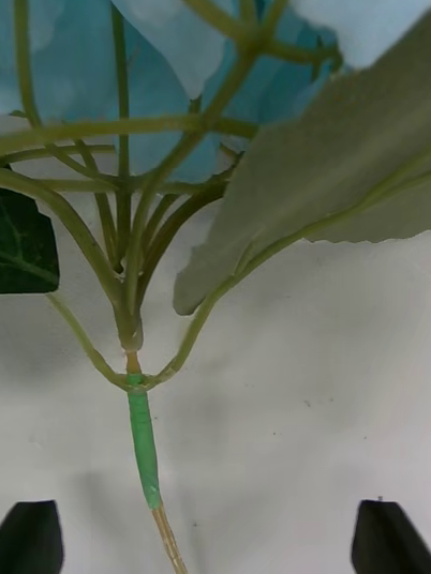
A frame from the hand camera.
Q1. Distance of the spot at pixel (340, 443) from the lens? Tell me briefly.
A1. Estimated at 0.129 metres.

Q2. Which one is farther, camera-wise: the spot at pixel (45, 236) or the spot at pixel (340, 322)? Tell me briefly.
A2. The spot at pixel (340, 322) is the more distant one.

Q3. Compute the depth of the spot at pixel (98, 471) in camera coordinates. Tell me briefly.
A3. Roughly 0.120 metres.

Q4. distance from the spot at pixel (84, 429) to the spot at pixel (340, 322)? Tell me briefly.
A4. Estimated: 0.078 metres.

Q5. Report the depth value at the spot at pixel (65, 277). Tell me briefly.
A5. 0.104 metres or so.

Q6. Depth to the spot at pixel (265, 317), please. Tell me briefly.
A6. Looks like 0.114 metres.

Q7. So how far away from us is the spot at pixel (84, 429) in this picture? Tell me briefly.
A7. Its depth is about 0.116 metres.

Q8. Say how far the spot at pixel (340, 443) is from the spot at pixel (65, 277). Tell me briefly.
A8. Roughly 0.095 metres in a straight line.

